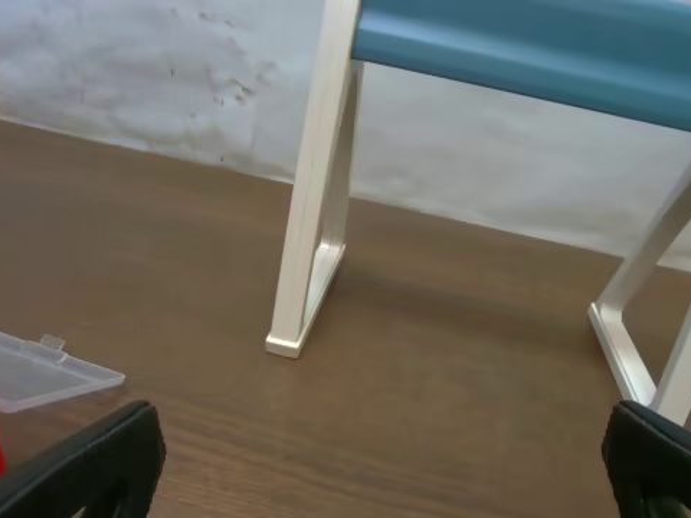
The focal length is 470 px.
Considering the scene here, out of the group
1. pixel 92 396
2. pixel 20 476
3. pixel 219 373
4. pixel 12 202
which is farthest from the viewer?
pixel 12 202

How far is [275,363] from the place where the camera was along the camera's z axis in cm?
34.5

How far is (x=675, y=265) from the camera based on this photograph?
578 millimetres

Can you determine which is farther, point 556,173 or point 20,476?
point 556,173

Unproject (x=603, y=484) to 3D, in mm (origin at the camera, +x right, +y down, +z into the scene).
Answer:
(165, 144, 286)

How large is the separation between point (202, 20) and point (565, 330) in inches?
20.80

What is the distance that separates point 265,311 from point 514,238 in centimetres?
34.5

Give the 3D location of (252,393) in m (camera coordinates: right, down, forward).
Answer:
(-0.061, 0.090, 0.319)

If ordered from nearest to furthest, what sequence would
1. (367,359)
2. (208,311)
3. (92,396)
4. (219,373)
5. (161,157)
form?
(92,396)
(219,373)
(367,359)
(208,311)
(161,157)

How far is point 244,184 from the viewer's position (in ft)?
1.983

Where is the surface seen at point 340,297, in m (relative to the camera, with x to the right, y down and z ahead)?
(-0.004, 0.034, 0.427)

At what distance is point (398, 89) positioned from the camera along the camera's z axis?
1.821 feet

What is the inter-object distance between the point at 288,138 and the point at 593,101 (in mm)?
398

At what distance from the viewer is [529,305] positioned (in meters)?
0.456

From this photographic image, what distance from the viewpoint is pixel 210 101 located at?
606 millimetres

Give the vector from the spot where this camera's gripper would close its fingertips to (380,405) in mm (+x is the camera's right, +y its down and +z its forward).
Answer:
(16, 69, 224)

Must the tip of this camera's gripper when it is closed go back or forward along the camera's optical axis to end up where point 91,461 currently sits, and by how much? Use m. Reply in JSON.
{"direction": "back", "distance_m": 0.021}

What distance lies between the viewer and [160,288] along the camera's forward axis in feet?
1.323

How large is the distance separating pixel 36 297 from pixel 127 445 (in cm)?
34.6

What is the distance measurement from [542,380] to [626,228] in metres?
0.314

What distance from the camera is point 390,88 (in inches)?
21.89

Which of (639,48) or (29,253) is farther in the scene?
(29,253)

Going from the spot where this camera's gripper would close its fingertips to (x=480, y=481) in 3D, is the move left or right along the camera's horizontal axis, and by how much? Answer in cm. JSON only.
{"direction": "right", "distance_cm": 7.4}

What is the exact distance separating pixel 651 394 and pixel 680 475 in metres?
0.333

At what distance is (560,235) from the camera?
1.925 feet

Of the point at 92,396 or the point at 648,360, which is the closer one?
the point at 92,396

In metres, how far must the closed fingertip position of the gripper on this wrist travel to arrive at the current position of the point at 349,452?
0.207
